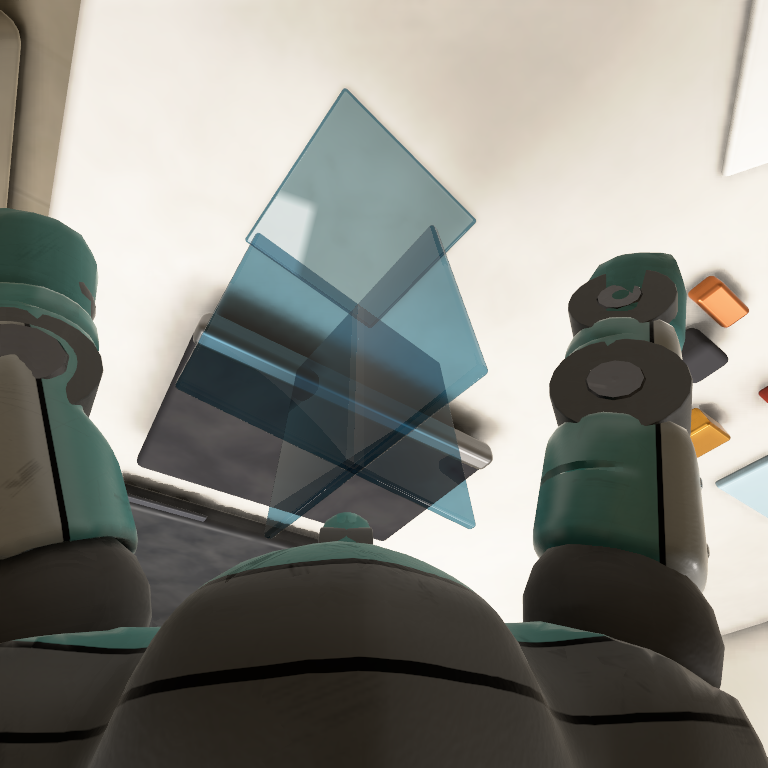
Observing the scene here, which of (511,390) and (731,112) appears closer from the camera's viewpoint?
(731,112)

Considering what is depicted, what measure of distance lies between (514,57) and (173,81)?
142 mm

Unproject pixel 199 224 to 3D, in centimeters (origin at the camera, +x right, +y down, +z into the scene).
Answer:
(-9.4, -8.2, 20.8)

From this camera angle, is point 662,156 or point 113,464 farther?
point 662,156

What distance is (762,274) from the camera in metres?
0.238

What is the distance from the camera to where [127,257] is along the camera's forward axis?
8.58 inches

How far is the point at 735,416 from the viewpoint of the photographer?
0.318 metres

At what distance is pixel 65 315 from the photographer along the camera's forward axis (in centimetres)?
7.5

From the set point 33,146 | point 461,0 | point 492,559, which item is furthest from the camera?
point 33,146

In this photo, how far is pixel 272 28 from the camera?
160 millimetres

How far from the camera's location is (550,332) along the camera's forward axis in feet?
0.852

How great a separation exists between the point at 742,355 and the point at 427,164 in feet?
0.834

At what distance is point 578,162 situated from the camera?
195 millimetres

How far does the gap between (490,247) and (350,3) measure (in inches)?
4.73

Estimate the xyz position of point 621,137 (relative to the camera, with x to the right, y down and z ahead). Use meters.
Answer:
(0.110, -0.114, 0.189)

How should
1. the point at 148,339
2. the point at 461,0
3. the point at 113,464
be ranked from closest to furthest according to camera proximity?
1. the point at 113,464
2. the point at 461,0
3. the point at 148,339

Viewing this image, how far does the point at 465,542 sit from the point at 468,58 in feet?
1.338

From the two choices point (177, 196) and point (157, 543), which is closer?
point (177, 196)

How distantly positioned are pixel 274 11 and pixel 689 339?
278mm

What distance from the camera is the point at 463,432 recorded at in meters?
0.319

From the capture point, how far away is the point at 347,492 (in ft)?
1.054

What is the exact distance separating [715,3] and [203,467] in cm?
36.1

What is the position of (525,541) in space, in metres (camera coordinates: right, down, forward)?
(0.152, 0.170, 0.438)
